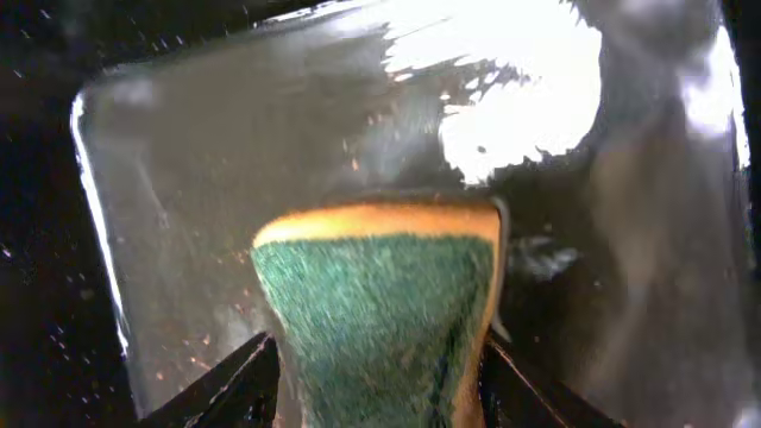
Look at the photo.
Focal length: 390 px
From the hand camera's perspective, the sponge at pixel (378, 275) is offset from the gripper centerline by 0.025 metres up.
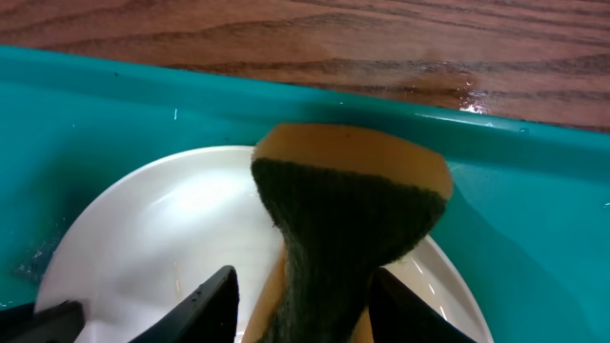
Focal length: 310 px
From the hand camera's perspective, the tray at pixel (100, 115) is offset from the gripper centerline by 0.033 metres up.
